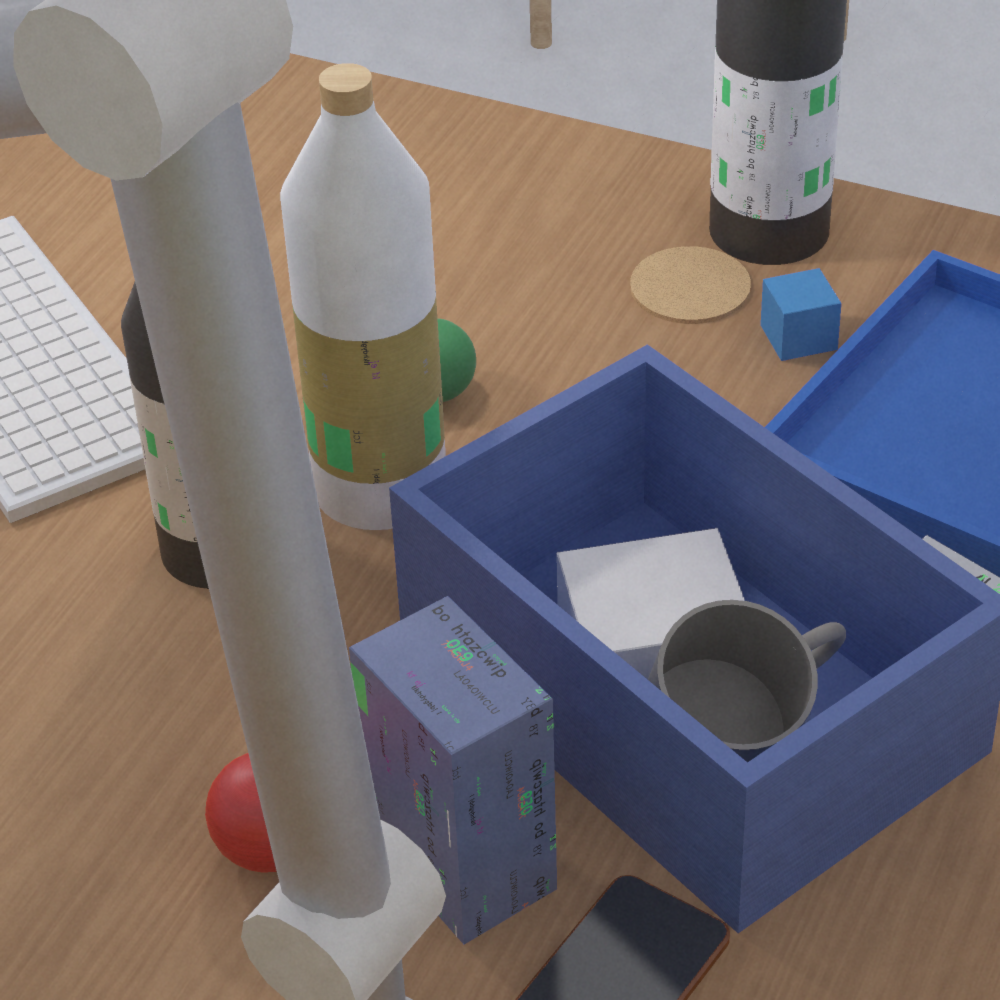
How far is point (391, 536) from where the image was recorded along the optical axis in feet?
5.079

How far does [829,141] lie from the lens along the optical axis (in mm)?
1696

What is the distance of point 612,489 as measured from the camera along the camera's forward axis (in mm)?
1529

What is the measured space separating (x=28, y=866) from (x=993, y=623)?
55.1 centimetres

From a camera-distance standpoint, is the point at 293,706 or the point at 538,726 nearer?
the point at 293,706

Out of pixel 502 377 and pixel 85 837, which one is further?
pixel 502 377

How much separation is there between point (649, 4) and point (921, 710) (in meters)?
2.042

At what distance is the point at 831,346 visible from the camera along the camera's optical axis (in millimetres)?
1668

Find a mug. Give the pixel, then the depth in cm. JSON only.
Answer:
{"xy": [743, 671], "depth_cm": 139.0}

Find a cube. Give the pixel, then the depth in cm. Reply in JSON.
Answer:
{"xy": [800, 314], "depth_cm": 164.1}

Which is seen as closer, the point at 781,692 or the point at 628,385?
the point at 781,692

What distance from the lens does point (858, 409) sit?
63.82 inches

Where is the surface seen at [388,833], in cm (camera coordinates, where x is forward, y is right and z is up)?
(113.6, -5.2, -15.6)

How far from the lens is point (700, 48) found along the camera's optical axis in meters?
3.120

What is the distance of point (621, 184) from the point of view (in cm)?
182.6

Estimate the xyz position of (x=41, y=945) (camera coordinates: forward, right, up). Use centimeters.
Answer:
(131.7, -24.9, -24.2)

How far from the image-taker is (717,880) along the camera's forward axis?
1300 mm

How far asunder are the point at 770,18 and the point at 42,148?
604mm

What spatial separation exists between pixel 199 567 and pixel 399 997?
0.414 meters
